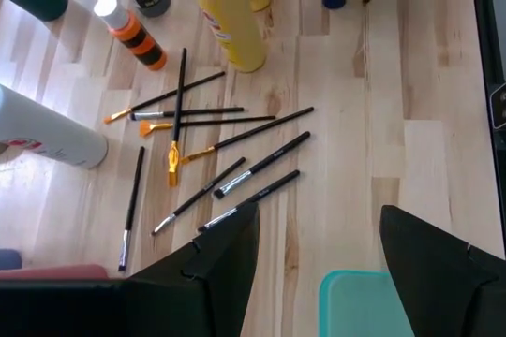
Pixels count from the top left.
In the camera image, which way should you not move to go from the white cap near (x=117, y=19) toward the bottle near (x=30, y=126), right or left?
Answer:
right
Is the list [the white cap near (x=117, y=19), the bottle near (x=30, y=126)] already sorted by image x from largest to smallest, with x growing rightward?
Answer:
yes
